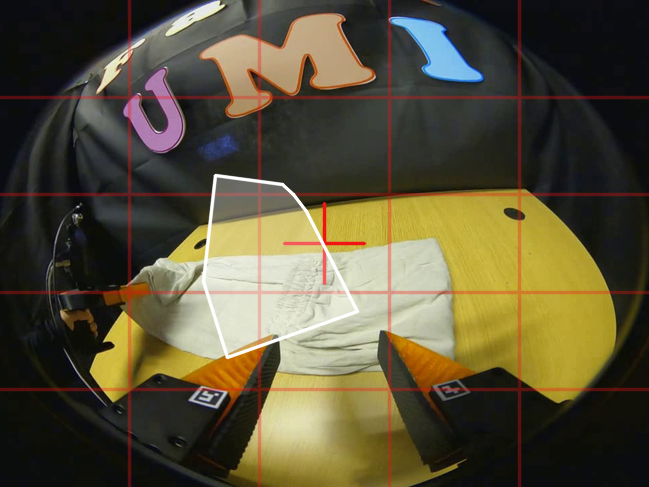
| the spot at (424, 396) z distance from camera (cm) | 6.5 |
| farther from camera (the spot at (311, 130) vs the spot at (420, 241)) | spot at (311, 130) |
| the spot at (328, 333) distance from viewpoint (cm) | 23.5 |
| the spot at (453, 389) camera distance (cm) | 6.0 |
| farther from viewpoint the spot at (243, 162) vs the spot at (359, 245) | spot at (243, 162) |
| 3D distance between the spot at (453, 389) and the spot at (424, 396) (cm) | 1.3 |
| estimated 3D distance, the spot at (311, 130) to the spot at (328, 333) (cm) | 49.7 |
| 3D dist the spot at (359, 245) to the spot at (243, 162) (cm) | 41.2 |
